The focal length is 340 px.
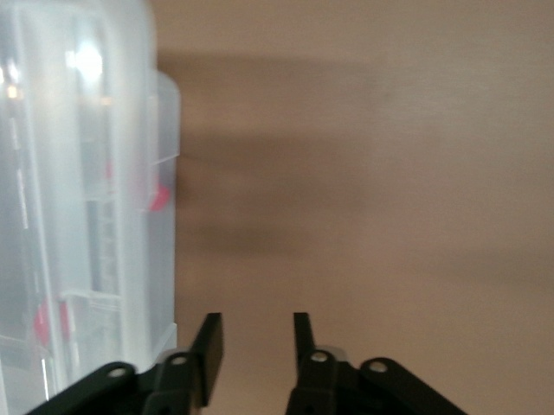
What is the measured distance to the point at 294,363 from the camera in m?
0.36

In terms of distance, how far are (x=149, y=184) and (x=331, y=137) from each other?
0.17 metres

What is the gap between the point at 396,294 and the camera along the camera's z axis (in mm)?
326

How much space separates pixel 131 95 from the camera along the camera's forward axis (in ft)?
0.56

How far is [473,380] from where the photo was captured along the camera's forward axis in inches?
13.31

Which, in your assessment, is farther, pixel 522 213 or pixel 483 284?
pixel 483 284

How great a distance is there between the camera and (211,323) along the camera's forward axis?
0.15m

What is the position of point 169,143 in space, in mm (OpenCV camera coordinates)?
(-102, -61, 311)

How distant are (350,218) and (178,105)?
0.625 feet

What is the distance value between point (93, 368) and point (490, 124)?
0.37m

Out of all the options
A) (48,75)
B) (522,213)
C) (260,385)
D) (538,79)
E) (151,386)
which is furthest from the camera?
(260,385)

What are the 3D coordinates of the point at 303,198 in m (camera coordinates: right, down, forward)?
(0.023, -0.010, 0.315)

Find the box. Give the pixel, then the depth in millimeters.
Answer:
(87, 173), 215 millimeters

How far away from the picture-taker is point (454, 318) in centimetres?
32.4

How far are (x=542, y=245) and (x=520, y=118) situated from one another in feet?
0.38

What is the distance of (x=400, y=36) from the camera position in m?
0.27

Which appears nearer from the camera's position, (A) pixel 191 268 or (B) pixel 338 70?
(B) pixel 338 70

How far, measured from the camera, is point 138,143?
176 mm
